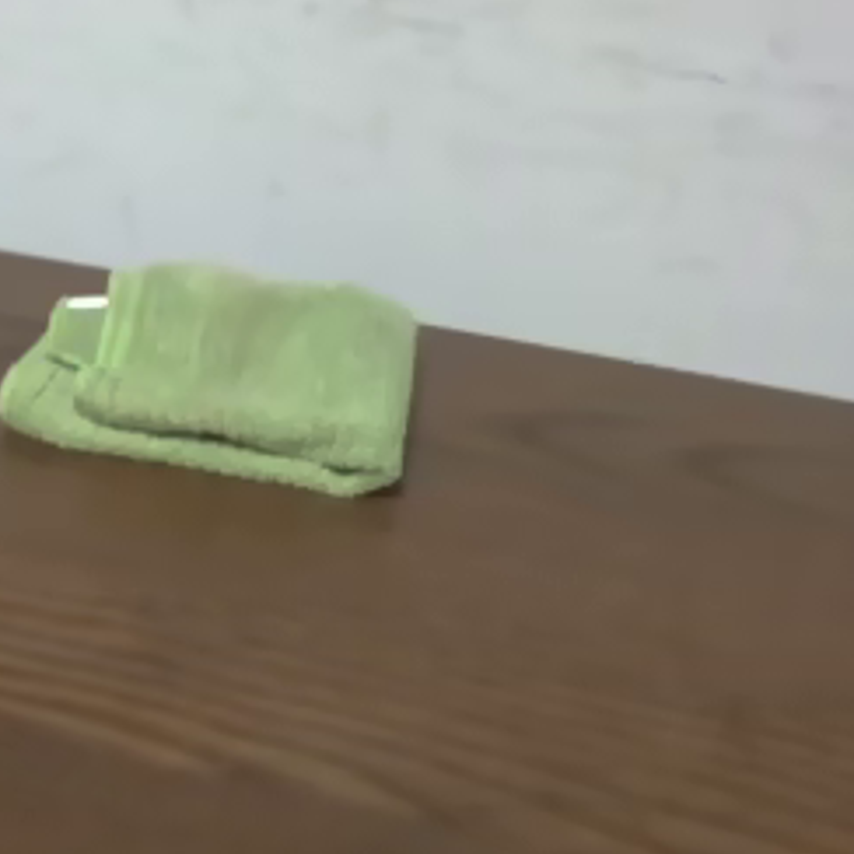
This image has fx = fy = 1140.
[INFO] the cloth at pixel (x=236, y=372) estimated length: 15.9 centimetres.
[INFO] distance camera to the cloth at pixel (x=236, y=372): 48.2 centimetres.
